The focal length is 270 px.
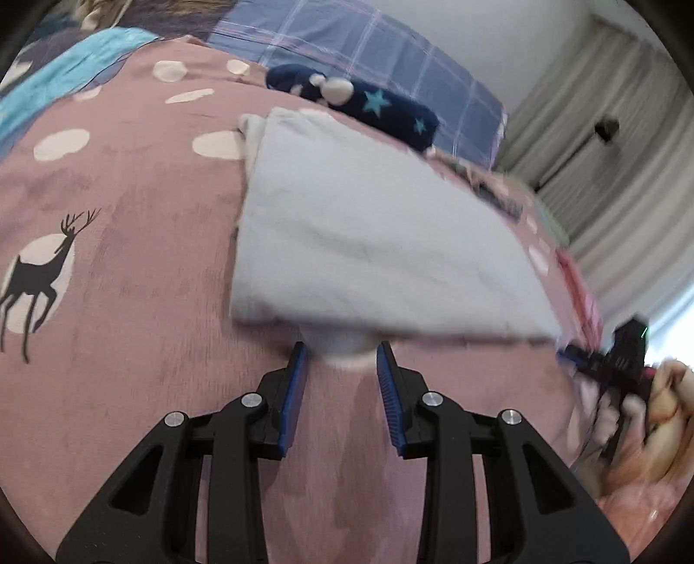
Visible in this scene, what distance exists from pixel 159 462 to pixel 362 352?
0.11m

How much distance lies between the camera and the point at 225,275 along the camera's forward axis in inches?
4.89

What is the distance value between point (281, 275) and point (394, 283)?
0.07 m

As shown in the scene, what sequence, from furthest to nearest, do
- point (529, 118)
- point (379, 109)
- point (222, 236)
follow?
point (529, 118) > point (379, 109) > point (222, 236)

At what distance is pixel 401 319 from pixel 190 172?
17.3cm

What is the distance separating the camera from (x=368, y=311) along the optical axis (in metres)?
0.14

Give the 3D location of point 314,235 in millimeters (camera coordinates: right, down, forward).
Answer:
(-17, -27, 151)

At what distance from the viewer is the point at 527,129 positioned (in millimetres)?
1222

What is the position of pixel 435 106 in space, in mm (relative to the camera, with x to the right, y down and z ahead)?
(412, -798, 971)

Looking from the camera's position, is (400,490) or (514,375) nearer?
(400,490)

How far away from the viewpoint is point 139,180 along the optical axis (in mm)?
134

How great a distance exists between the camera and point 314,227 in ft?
0.51

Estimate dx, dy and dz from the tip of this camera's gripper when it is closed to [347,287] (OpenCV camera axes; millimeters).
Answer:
(2, -32, 8)

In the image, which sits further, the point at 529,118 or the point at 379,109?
the point at 529,118

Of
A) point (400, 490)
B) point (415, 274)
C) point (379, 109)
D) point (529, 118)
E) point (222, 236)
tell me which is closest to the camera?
point (400, 490)

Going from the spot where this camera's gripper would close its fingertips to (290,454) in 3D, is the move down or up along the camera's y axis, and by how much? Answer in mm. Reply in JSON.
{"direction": "down", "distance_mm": 34}

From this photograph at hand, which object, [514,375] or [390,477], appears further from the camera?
[514,375]

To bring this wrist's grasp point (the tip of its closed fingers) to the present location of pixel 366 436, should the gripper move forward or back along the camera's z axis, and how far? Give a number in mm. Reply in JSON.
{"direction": "back", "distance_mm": 23}

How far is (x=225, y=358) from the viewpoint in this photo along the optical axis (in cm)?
10.1

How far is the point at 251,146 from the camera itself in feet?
0.63

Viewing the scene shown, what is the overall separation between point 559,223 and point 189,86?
1612mm

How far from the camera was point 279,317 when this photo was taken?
0.383ft

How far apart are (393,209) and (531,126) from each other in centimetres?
178.8

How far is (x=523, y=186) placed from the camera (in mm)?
1190

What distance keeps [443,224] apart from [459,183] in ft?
1.01

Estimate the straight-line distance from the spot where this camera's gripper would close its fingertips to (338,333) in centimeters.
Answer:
1.0

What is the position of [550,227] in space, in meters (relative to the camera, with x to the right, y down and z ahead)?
(0.968, -0.258, 0.964)
